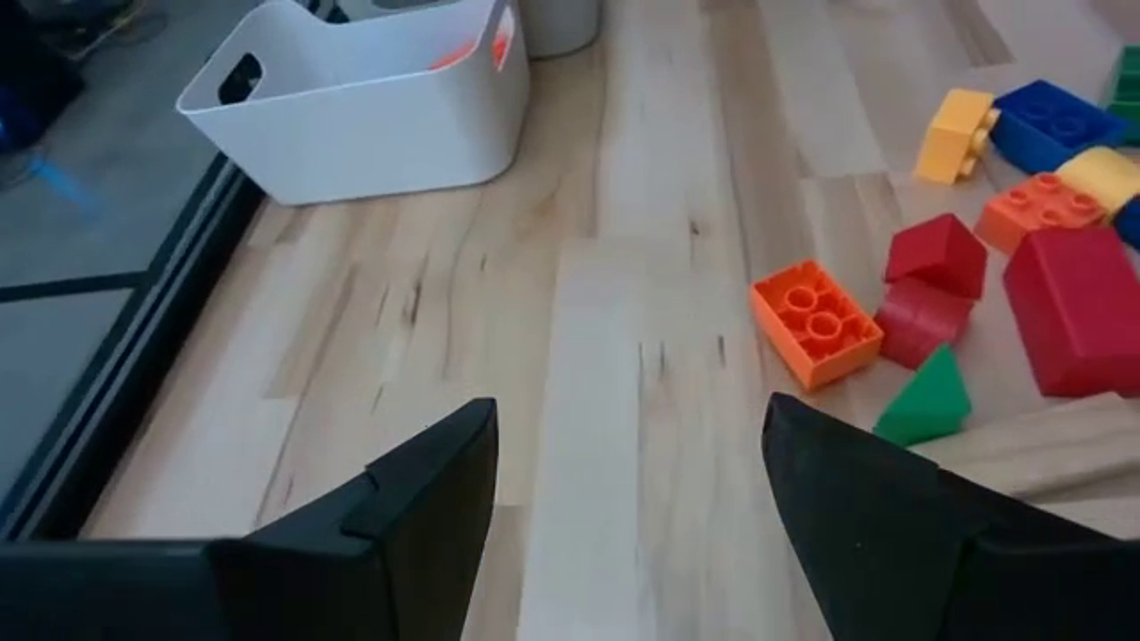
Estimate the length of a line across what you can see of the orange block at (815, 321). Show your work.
Actual size ≈ 5.0 cm
Endpoints: (780, 273), (851, 371)
Size in the image = √((851 − 780)² + (371 − 273)²) = 121 px
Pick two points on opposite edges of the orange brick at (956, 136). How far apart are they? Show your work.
Actual size ≈ 2.7 cm
Endpoints: (930, 124), (983, 149)
Size in the image = √((983 − 930)² + (149 − 124)²) = 59 px
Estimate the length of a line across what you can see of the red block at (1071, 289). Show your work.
Actual size ≈ 6.5 cm
Endpoints: (1070, 231), (1075, 396)
Size in the image = √((1075 − 1070)² + (396 − 231)²) = 165 px
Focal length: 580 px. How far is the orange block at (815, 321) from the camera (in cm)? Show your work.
Distance = focal length × actual size ÷ size in the image = 580 × 5.0 ÷ 121 = 24.0 cm
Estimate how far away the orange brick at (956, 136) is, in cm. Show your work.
Distance = focal length × actual size ÷ size in the image = 580 × 2.7 ÷ 59 = 26.5 cm
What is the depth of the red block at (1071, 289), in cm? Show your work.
Distance = focal length × actual size ÷ size in the image = 580 × 6.5 ÷ 165 = 22.8 cm
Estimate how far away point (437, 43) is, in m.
0.41
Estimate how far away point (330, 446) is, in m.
0.28
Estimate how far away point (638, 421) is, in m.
0.25
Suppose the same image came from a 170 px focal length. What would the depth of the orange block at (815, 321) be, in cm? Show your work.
Distance = focal length × actual size ÷ size in the image = 170 × 5.0 ÷ 121 = 7.0 cm
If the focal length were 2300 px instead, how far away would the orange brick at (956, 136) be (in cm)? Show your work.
Distance = focal length × actual size ÷ size in the image = 2300 × 2.7 ÷ 59 = 105.3 cm
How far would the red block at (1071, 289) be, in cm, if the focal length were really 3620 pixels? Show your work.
Distance = focal length × actual size ÷ size in the image = 3620 × 6.5 ÷ 165 = 142.6 cm
